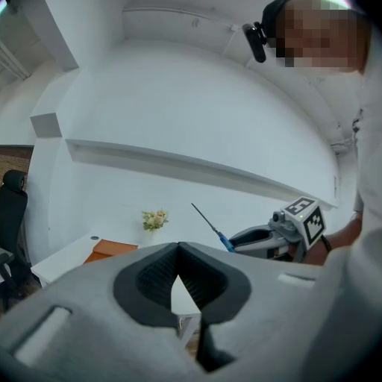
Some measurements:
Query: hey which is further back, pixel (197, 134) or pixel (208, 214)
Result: pixel (208, 214)
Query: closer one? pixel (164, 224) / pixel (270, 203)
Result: pixel (164, 224)
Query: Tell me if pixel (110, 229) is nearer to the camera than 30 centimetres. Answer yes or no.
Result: no
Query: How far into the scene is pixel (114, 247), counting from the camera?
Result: approx. 54.2 centimetres
